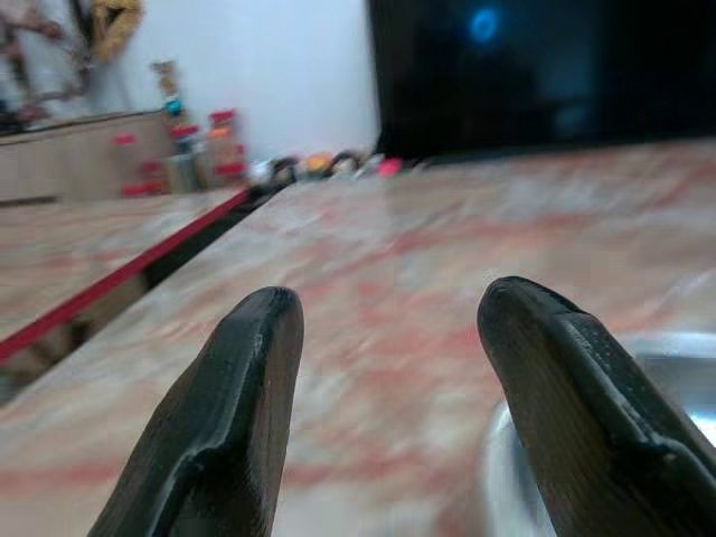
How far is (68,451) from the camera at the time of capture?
25.8 centimetres

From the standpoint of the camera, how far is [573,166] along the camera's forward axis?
2.800ft

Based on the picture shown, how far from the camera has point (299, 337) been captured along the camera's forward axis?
0.103 meters

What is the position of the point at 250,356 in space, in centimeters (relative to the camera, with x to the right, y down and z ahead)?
(-1.7, 1.3, 6.7)

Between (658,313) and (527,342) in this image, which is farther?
(658,313)

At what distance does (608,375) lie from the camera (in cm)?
6.2

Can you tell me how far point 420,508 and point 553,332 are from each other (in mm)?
154

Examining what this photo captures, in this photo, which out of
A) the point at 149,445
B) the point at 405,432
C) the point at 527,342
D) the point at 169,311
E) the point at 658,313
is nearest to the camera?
the point at 149,445

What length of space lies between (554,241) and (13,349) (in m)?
0.508

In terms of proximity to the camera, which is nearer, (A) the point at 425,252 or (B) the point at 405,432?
(B) the point at 405,432

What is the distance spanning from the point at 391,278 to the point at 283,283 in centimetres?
10.6

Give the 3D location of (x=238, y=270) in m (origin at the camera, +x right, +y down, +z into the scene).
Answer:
(-0.136, 0.002, 0.498)

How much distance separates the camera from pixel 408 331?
334mm

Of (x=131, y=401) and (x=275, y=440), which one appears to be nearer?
(x=275, y=440)

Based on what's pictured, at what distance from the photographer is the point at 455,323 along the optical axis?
338mm

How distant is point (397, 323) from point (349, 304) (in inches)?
2.14

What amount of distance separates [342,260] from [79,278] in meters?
0.316

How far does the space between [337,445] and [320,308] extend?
162 millimetres

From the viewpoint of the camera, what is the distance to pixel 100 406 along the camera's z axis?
29.4 cm

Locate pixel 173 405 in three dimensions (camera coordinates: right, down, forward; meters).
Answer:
(-0.026, 0.019, 0.062)

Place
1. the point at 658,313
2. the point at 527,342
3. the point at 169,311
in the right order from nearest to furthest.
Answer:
the point at 527,342 < the point at 658,313 < the point at 169,311

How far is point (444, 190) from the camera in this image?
0.763 metres

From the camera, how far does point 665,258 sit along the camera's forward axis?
403 millimetres
